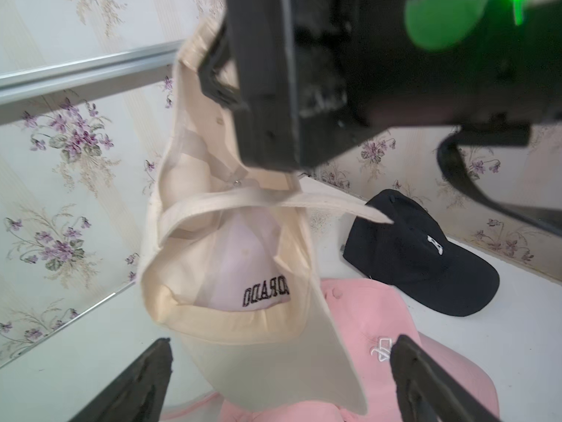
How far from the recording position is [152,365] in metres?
0.082

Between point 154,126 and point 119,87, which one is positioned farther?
point 154,126

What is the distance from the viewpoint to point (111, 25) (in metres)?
0.418

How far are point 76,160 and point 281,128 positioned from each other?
544 millimetres

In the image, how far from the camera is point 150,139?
52.6cm

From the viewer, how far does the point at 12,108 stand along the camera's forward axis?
37.9 cm

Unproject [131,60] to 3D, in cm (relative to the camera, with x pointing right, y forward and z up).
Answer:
(-25.4, 42.1, 23.8)

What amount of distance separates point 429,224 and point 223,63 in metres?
0.496

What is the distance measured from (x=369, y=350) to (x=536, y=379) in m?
0.223

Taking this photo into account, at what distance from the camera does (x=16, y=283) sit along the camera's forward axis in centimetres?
45.2

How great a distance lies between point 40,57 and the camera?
1.241ft

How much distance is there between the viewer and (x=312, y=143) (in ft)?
0.217

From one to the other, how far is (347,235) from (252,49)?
1.823 feet

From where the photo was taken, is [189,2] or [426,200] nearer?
[189,2]

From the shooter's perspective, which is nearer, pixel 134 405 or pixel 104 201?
pixel 134 405

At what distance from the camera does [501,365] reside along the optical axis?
0.350 metres

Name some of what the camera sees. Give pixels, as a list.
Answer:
- beige strap (259, 197)
- small metal buckle (238, 182)

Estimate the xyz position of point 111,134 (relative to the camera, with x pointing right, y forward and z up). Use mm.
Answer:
(-324, 476, 138)
